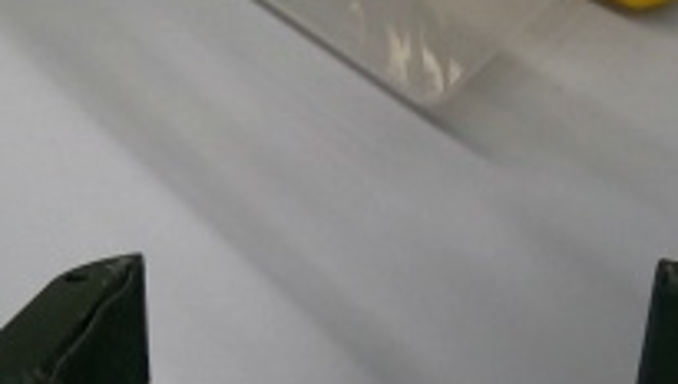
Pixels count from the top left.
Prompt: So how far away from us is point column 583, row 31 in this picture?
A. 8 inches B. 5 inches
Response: A.

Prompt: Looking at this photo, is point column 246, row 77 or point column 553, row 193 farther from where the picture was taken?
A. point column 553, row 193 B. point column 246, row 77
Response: B.

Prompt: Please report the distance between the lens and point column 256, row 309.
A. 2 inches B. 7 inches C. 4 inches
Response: B.

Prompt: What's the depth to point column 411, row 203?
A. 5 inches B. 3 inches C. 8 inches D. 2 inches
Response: C.

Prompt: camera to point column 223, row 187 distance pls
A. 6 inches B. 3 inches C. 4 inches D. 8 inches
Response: D.

